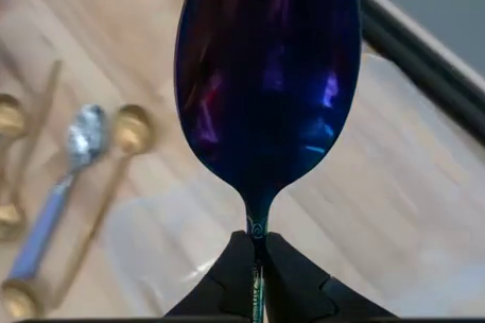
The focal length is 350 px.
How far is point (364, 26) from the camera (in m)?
0.272
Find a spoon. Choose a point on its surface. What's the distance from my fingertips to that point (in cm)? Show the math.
Where the fingertips would meet: pixel (262, 245), depth ≈ 10.9 cm
Spoon: pixel (86, 142), depth ≈ 28.3 cm
Ahead = object depth - fingertip depth = 28.3 - 10.9 = 17.4 cm
Right of the fingertips ≈ -12.9 cm
Down from the fingertips ≈ -5.5 cm
Straight-line distance = sqrt(ahead^2 + right^2 + down^2) = sqrt(17.4^2 + (-12.9)^2 + (-5.5)^2) = 22.3 cm
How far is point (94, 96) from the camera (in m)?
0.307
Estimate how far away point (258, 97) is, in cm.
8.3
